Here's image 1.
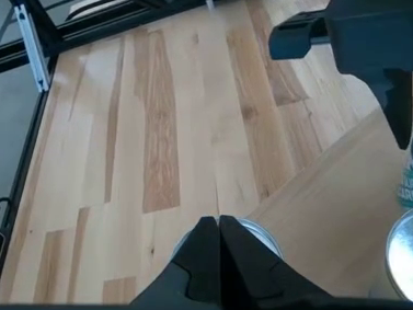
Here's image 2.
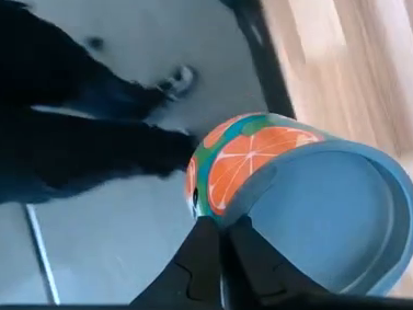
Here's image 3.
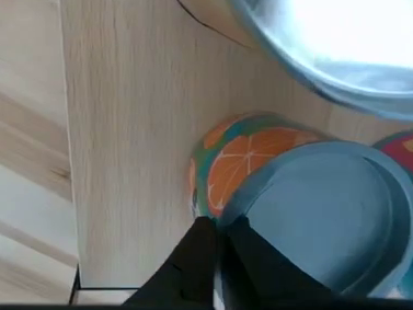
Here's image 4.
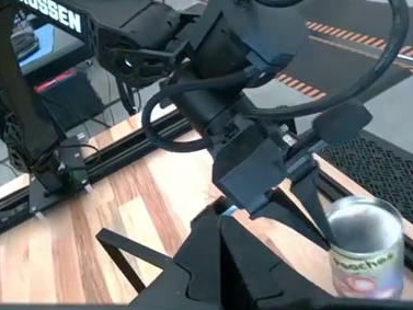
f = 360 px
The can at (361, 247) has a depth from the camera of 0.325 m.
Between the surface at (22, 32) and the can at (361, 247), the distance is 1.191 m.
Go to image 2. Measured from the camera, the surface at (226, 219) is 0.098 m away.
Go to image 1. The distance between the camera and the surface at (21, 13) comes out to 0.615 m.
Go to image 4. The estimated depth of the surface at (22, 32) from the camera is 1.126 m.
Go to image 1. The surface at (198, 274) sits 0.067 m from the camera.
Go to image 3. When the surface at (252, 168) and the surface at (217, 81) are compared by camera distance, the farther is the surface at (217, 81).
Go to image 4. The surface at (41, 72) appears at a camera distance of 1.035 m.
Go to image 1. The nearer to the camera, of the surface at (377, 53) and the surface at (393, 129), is the surface at (377, 53).
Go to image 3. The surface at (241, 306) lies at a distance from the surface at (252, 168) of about 0.046 m.
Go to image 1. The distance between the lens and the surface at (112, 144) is 0.496 m.
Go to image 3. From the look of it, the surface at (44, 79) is 0.179 m from the camera.
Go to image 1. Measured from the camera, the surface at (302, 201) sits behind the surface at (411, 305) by 0.289 m.
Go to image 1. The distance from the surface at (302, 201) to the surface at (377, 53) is 0.169 m.
